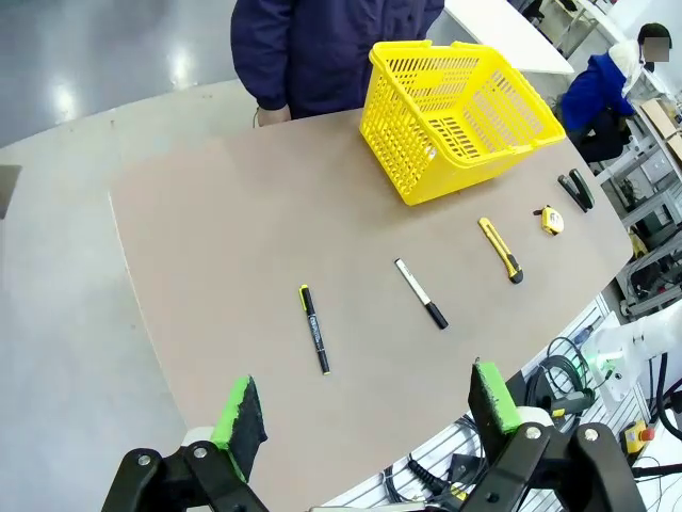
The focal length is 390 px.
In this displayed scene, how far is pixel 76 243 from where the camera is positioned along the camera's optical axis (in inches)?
51.10

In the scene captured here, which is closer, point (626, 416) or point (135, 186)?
point (135, 186)

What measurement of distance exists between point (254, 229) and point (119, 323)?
3.273 feet

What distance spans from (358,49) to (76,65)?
190.6cm

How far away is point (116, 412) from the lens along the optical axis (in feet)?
3.711

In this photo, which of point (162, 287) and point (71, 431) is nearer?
point (162, 287)

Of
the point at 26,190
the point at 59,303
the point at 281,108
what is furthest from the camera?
the point at 26,190

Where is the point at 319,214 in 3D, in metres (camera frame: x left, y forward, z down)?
(0.036, 0.626, -0.074)

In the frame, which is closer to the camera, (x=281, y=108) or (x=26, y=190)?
(x=281, y=108)

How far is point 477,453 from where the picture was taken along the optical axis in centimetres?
68.2

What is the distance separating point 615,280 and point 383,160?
94.62 inches

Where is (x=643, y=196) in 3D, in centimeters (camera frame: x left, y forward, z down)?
(-286.0, 282.3, -60.1)

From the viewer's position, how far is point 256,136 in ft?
2.135

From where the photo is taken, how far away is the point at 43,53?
1571 millimetres

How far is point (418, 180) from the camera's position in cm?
60.3

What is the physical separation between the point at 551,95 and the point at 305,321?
3403 mm

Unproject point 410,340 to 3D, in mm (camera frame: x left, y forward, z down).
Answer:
(-109, 588, 126)

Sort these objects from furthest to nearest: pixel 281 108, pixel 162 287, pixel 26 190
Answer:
pixel 26 190 > pixel 281 108 > pixel 162 287

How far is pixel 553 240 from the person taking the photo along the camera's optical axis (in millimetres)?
787

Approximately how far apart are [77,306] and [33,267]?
0.280 metres

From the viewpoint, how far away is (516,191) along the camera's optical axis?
805 mm

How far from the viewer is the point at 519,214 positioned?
2.552 feet

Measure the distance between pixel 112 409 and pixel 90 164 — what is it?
104.9 cm
